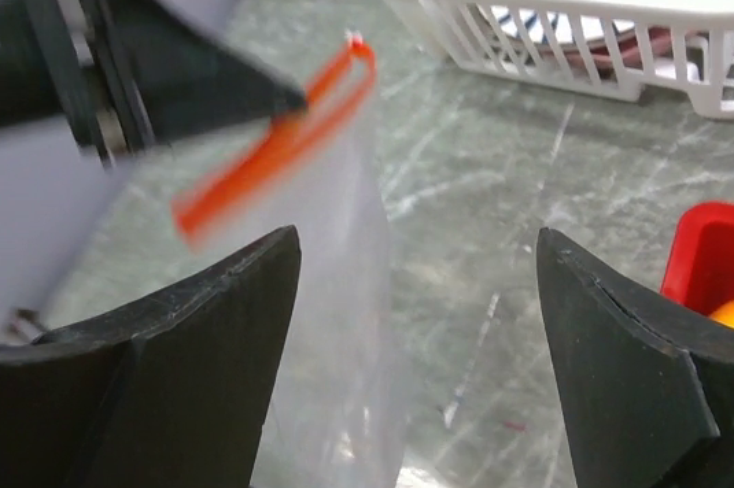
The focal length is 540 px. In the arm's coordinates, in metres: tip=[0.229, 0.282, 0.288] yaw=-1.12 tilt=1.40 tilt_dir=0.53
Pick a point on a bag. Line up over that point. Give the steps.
Bag: at (334, 432)
Spot straight below the gripper: (597, 381)
Offset right in the picture ≈ -0.206 m
Offset up in the picture ≈ -0.028 m
Picture right, in the arm's axes = (cos(yaw), sin(yaw)) = (cos(-1.12), sin(-1.12)) = (0.436, -0.900)
Picture up, in the arm's axes = (-sin(yaw), cos(yaw)) = (0.900, 0.436)
Move = offset right × picture right + offset up × picture up = -0.206 × (0.436, -0.900) + (-0.028) × (0.900, 0.436) = (-0.115, 0.173) m
Target = tip + move = (0.229, 0.282) + (-0.115, 0.173) = (0.114, 0.455) m
Distance to move = √((-0.115)² + 0.173²) = 0.208 m
Lined up before moving (within 0.02 m)? 0.208 ≥ 0.02, so no
